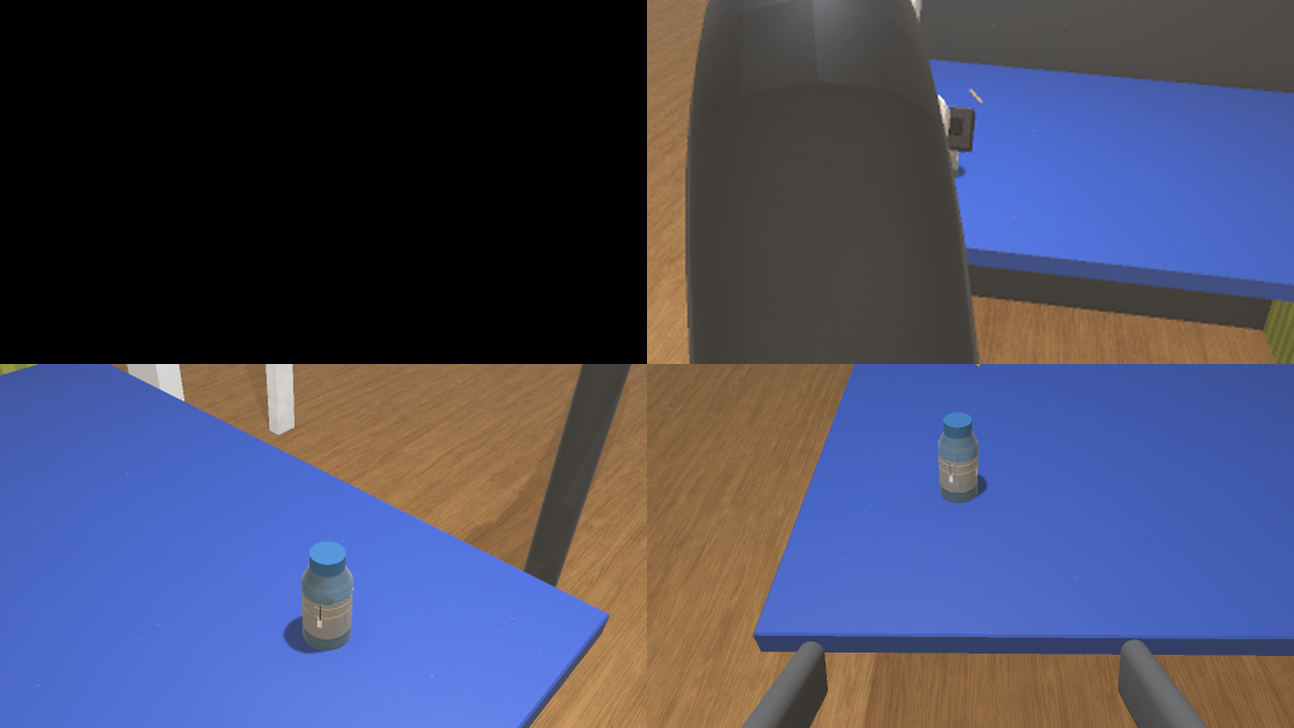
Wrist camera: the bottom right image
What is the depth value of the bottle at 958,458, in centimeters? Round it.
53 cm
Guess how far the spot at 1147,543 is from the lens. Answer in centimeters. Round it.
53 cm
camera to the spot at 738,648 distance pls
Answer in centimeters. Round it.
120 cm
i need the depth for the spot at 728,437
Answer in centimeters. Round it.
184 cm
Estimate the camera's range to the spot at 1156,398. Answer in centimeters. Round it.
74 cm
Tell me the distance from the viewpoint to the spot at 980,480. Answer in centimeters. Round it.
61 cm
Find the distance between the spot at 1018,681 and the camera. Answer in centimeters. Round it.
114 cm
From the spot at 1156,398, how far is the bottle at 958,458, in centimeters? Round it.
38 cm
